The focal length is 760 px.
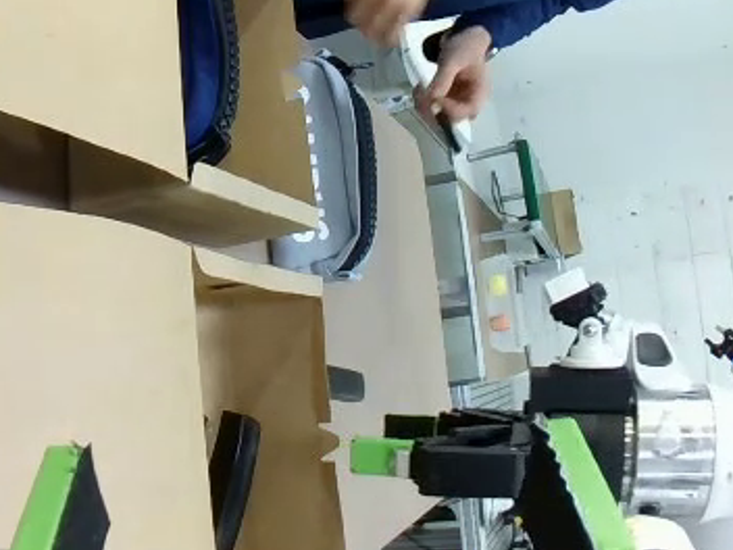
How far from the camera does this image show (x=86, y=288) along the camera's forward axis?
0.938ft

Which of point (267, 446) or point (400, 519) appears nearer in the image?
point (267, 446)

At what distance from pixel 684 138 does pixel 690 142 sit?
3.7cm

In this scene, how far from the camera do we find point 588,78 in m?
3.62

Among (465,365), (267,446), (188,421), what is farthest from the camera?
(465,365)

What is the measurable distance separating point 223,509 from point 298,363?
0.13m

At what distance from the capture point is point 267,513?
550 millimetres

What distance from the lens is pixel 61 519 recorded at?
0.11 meters

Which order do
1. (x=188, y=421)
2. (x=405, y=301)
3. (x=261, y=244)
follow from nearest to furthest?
(x=188, y=421), (x=261, y=244), (x=405, y=301)

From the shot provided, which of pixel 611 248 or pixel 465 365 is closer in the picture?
pixel 465 365

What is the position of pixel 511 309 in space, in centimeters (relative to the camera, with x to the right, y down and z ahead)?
(47.1, 11.1, 242.3)

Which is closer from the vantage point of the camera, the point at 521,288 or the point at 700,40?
the point at 521,288

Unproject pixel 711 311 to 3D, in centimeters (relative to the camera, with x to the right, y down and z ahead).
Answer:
(165.5, 17.8, 337.3)

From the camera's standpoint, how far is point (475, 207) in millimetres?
2324

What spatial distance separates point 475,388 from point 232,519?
71.75 inches

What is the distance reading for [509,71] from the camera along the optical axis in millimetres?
3724

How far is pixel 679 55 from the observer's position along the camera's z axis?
3470mm

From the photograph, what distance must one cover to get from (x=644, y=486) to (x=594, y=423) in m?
0.05

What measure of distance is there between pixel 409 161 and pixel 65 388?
0.98m

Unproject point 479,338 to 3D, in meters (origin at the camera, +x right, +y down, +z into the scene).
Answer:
(0.331, 0.184, 2.179)

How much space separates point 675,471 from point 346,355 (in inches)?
17.62

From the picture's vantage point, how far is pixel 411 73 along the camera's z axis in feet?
4.73

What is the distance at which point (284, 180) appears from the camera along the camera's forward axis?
565mm
